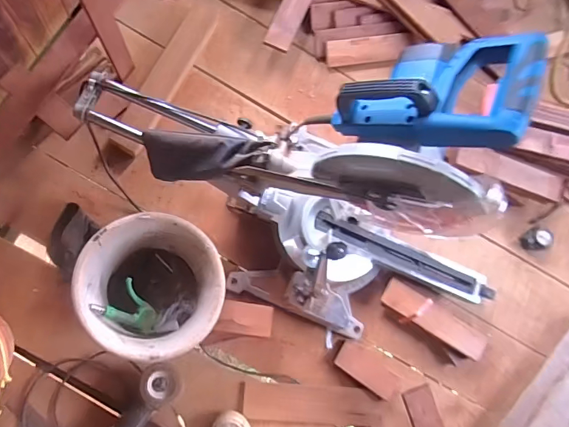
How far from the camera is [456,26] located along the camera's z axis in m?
1.162

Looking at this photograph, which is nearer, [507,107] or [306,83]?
[507,107]

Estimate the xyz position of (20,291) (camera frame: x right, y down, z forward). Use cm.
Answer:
(-58.8, 17.2, 83.9)

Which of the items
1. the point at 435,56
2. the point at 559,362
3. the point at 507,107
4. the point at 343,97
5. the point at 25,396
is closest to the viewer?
the point at 507,107

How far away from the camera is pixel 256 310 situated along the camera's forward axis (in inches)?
34.88

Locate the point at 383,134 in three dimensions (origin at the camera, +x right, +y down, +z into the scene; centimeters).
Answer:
(13.9, -11.5, 64.1)

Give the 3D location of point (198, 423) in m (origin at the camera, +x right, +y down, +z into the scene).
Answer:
(-0.197, 0.475, 0.894)

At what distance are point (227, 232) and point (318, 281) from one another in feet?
0.929

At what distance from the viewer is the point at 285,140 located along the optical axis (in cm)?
76.8

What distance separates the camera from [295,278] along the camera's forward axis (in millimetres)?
946

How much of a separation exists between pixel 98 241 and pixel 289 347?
49.7 centimetres

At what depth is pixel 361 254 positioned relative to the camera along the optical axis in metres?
0.982

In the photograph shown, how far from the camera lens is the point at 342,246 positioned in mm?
780

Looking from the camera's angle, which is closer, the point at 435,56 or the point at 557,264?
the point at 435,56

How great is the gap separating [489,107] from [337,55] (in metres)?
0.641

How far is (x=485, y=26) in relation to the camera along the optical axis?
1.232 m

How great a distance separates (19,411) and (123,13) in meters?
0.975

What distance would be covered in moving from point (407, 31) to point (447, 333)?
0.766 m

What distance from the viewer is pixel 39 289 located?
33.42 inches

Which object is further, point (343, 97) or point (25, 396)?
point (25, 396)

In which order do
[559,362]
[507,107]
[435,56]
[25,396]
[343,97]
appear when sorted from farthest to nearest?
[559,362]
[25,396]
[435,56]
[343,97]
[507,107]

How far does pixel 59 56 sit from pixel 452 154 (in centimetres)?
95.9

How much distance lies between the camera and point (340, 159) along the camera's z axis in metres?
0.639
